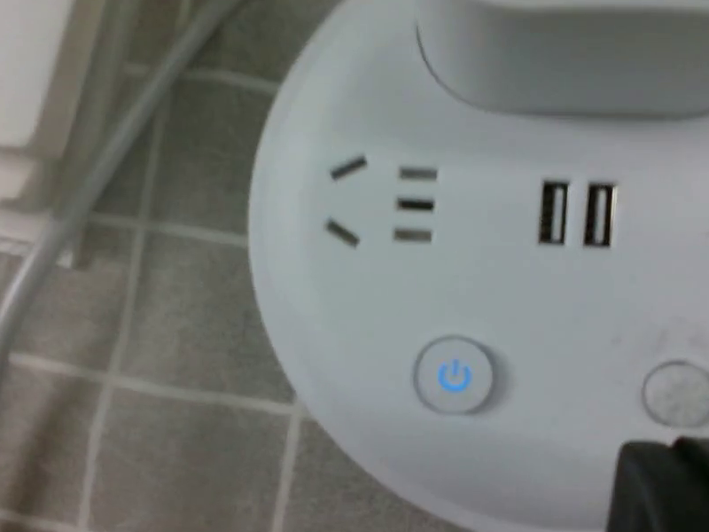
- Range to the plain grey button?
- About 150 mm.
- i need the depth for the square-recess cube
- This photo doesn't show any square-recess cube.
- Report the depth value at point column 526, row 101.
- Approximately 152 mm.
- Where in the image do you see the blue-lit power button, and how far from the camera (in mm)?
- column 455, row 376, 155 mm
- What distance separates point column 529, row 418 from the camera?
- Point column 529, row 418 sits about 154 mm away.
